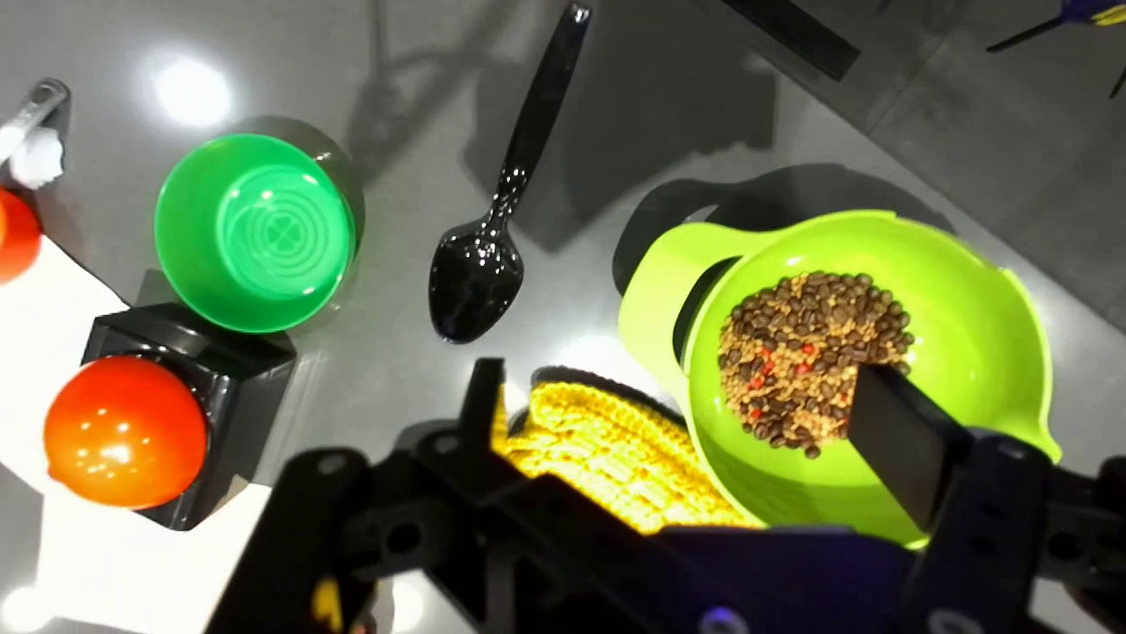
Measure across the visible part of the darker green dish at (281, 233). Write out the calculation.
Actual size: about 12.1 cm
Opposite edges: (183, 302), (320, 165)
Apparent size = sqrt((320 - 183)^2 + (302 - 165)^2) = 194 px
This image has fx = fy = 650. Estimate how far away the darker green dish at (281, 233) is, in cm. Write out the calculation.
Depth = focal length * actual size / apparent size = 650 * 12.1 / 194 = 40.5 cm
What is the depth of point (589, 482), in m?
0.398
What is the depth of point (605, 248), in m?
0.431
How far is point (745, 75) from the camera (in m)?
0.411
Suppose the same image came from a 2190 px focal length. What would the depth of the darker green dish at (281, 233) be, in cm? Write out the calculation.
Depth = focal length * actual size / apparent size = 2190 * 12.1 / 194 = 136.6 cm
